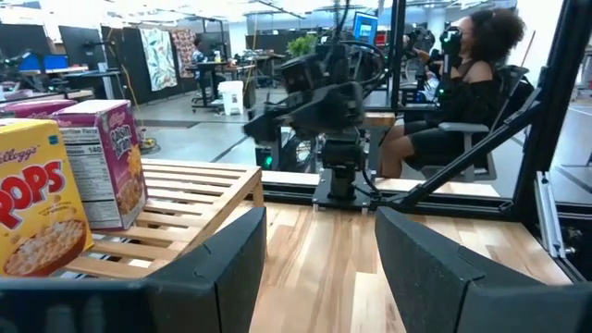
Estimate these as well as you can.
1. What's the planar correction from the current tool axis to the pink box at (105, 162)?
left by 18.9 cm / down by 3.3 cm
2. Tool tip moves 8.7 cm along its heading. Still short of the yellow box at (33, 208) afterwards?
yep
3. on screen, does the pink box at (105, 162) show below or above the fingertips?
above
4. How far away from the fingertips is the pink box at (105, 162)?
25.2 cm
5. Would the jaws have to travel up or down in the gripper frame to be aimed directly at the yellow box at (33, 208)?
down
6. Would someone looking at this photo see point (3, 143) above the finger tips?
yep
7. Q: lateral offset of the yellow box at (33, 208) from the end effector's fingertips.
left by 21.7 cm
